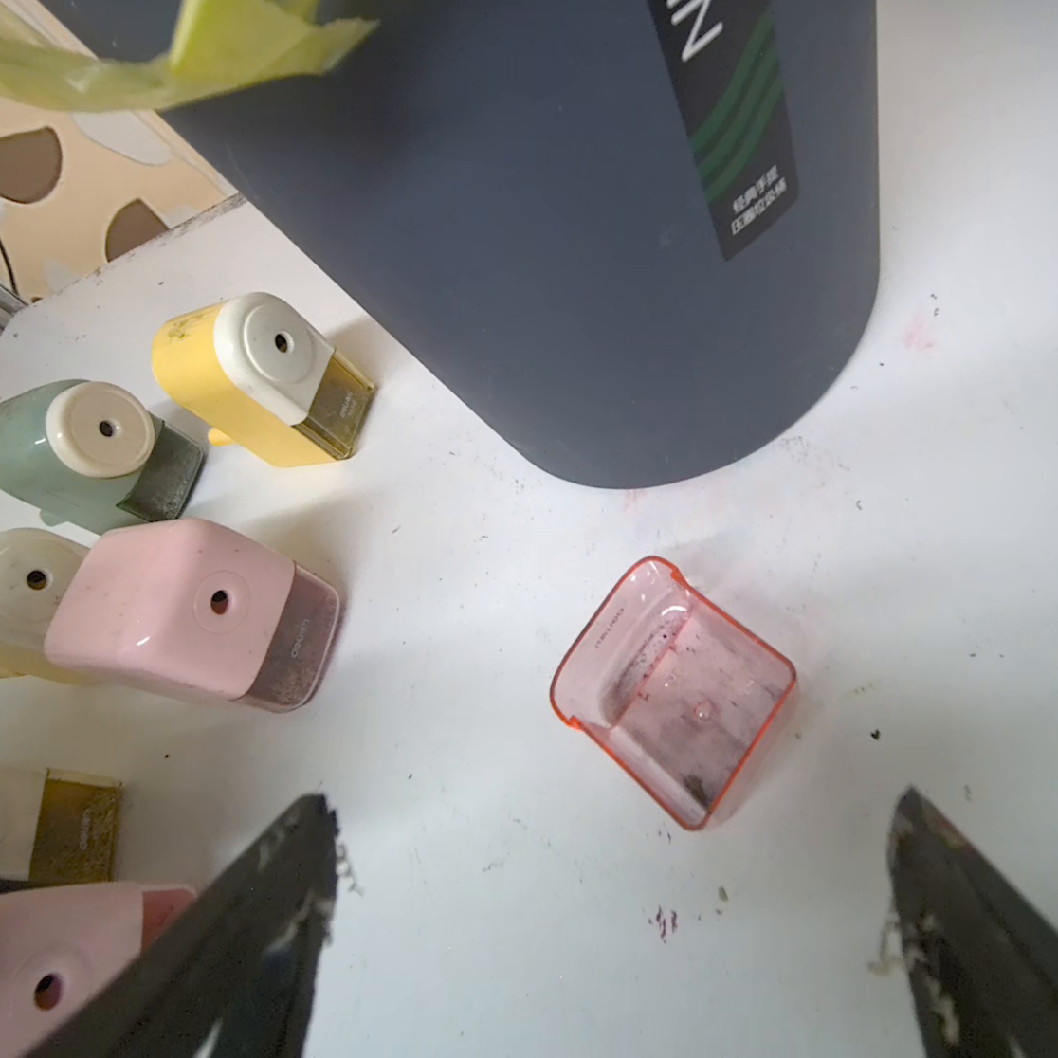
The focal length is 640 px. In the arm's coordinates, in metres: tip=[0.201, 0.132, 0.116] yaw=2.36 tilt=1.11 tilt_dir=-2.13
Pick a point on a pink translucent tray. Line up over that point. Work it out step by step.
Pink translucent tray: pixel (674, 694)
Spot straight below the gripper: (775, 892)
Error right in the image ≈ -0.026 m
Error up in the image ≈ 0.053 m
Image right, in the arm's axes = (cos(yaw), sin(yaw)) = (cos(2.36), sin(2.36)) = (-0.710, 0.704)
Image up, in the arm's axes = (-sin(yaw), cos(yaw)) = (-0.704, -0.710)
Move = error right × image right + error up × image up = -0.026 × (-0.710, 0.704) + 0.053 × (-0.704, -0.710) = (-0.019, -0.056) m
Goal = tip + move = (0.201, 0.132) + (-0.019, -0.056) = (0.182, 0.076) m
Length of the move = √((-0.019)² + (-0.056)²) = 0.059 m
Already lined up (within 0.02 m)? 0.059 ≥ 0.02, so no
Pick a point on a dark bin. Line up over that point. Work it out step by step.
Dark bin: pixel (522, 215)
Spot straight below the gripper: (775, 892)
Error right in the image ≈ -0.014 m
Error up in the image ≈ 0.119 m
Image right, in the arm's axes = (cos(yaw), sin(yaw)) = (cos(2.36), sin(2.36)) = (-0.710, 0.704)
Image up, in the arm's axes = (-sin(yaw), cos(yaw)) = (-0.704, -0.710)
Move = error right × image right + error up × image up = -0.014 × (-0.710, 0.704) + 0.119 × (-0.704, -0.710) = (-0.074, -0.094) m
Goal = tip + move = (0.201, 0.132) + (-0.074, -0.094) = (0.127, 0.038) m
Length of the move = √((-0.074)² + (-0.094)²) = 0.120 m
Already lined up (within 0.02 m)? 0.120 ≥ 0.02, so no
